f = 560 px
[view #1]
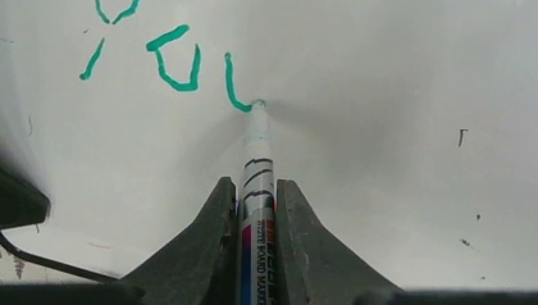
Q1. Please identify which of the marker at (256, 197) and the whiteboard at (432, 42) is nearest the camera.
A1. marker

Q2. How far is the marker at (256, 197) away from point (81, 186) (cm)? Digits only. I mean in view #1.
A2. 13.1

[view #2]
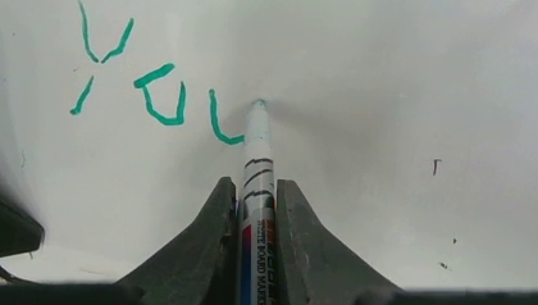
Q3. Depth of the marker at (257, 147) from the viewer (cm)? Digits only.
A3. 15.7

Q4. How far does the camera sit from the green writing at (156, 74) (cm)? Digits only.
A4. 19.7

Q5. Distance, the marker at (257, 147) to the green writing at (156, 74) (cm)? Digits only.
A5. 6.1

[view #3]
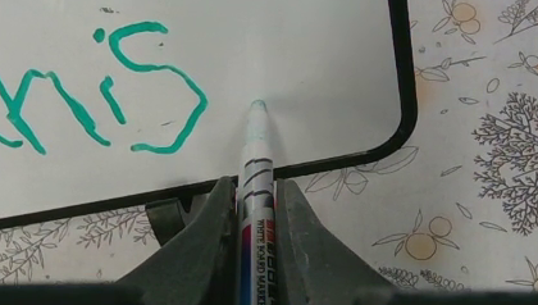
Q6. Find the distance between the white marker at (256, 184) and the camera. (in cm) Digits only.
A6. 14.4

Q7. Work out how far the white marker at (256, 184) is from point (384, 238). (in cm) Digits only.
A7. 9.6

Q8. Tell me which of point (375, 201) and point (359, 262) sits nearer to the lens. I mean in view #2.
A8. point (359, 262)

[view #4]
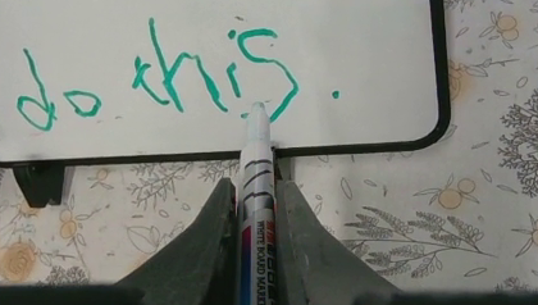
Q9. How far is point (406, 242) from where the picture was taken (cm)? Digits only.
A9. 29.3

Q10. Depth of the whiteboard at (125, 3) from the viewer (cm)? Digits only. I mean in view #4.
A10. 26.8

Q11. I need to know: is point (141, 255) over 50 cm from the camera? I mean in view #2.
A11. Nope

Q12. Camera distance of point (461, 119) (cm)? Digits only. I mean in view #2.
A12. 18.4

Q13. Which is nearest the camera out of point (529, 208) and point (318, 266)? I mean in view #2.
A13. point (318, 266)

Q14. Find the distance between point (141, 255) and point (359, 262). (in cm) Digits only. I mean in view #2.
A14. 17.7

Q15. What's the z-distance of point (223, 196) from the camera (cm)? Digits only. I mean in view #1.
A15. 13.0

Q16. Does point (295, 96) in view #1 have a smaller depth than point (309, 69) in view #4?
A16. Yep

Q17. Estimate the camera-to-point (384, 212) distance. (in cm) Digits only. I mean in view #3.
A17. 22.6

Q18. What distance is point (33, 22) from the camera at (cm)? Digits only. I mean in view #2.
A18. 19.4

